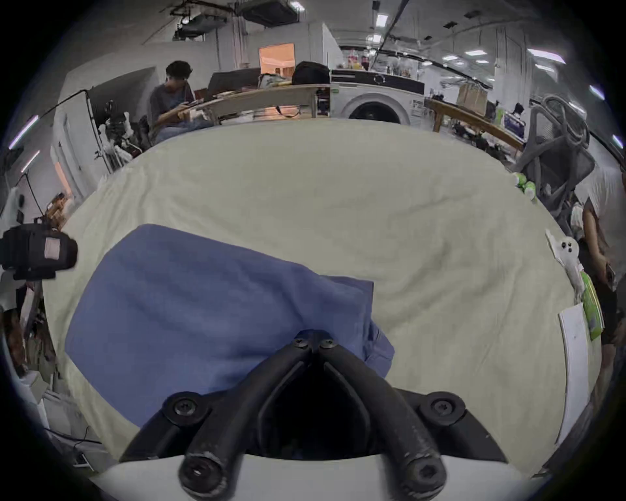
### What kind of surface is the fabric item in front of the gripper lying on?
A table covered with a pale green cloth

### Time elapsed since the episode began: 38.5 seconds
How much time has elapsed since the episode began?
38.5 seconds have elapsed since the episode began.

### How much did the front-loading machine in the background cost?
The photo can't show what the machine cost, so I can't tell.

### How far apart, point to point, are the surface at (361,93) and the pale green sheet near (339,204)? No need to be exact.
~110 cm

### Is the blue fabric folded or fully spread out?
Folded

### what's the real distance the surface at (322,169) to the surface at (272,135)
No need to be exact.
Straight line: 30 cm.

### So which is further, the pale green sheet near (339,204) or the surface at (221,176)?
Farther: the surface at (221,176)

